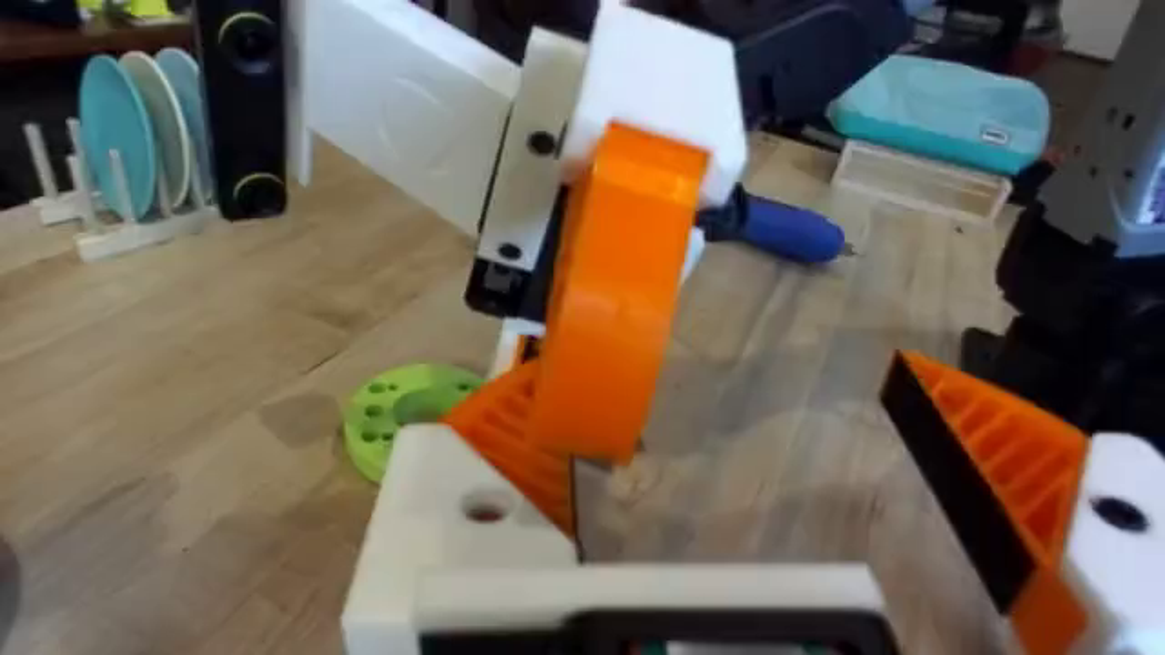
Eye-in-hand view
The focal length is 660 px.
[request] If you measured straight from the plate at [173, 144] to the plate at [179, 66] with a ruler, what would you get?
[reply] About 6.7cm.
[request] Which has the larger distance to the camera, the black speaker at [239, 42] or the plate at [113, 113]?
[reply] Probably the plate.
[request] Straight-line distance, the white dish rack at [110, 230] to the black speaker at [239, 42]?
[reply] Approximately 35.6cm.
